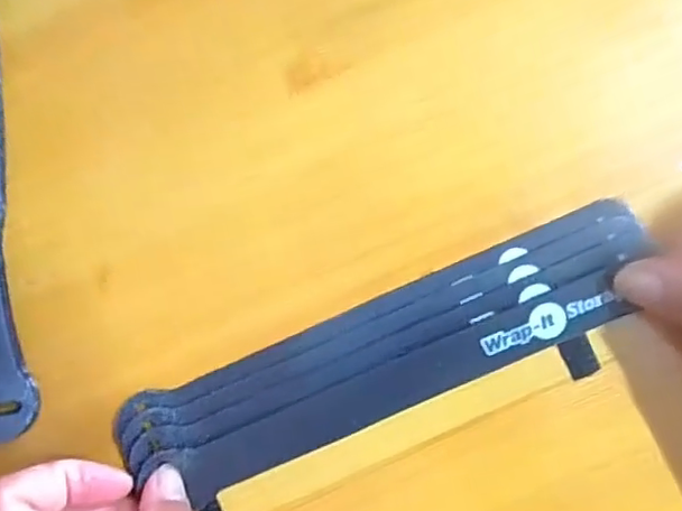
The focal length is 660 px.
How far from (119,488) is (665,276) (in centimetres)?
19.9

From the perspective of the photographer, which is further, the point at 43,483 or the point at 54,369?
the point at 54,369

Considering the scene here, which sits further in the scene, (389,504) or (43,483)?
(389,504)

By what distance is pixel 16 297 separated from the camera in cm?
25.3

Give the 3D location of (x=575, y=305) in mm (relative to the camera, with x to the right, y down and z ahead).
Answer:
(82, 17, 231)

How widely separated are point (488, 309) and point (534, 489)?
6.6 centimetres

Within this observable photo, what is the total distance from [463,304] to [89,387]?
0.145 meters

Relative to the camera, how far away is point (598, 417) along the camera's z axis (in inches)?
9.23

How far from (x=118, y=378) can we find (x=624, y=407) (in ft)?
0.610

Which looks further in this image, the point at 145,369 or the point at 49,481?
the point at 145,369

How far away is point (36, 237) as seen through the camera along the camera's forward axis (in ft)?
0.830

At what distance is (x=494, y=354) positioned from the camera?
0.233 m

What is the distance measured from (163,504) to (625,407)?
0.166 metres

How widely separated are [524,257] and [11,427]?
0.197 meters

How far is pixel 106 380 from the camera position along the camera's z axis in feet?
0.828

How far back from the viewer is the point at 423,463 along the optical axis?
0.798ft

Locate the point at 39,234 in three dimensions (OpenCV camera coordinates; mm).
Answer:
(-115, -8, 253)

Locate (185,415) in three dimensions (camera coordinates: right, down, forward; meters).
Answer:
(-0.057, 0.059, 0.245)

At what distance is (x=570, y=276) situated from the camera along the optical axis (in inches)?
9.10

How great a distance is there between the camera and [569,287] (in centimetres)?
23.1

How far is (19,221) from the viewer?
0.834 ft
